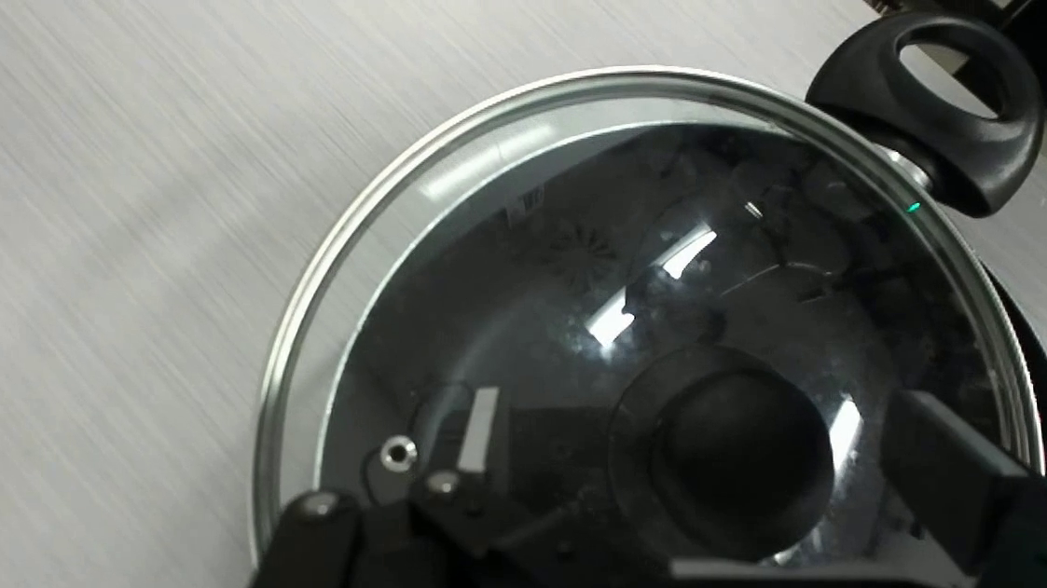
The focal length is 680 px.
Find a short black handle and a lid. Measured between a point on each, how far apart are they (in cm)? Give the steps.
Short black handle: at (975, 152), depth ≈ 24.4 cm
Lid: at (635, 287), depth ≈ 22.2 cm
Offset in the image plane ≈ 13.3 cm
Depth offset = 24.4 - 22.2 = 2.2 cm
Distance = √(offset in the image plane² + depth offset²) = √(13.3² + 2.2²) = 13.5 cm
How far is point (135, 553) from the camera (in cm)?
31.1
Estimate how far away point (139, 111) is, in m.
0.357
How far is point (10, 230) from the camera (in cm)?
34.2
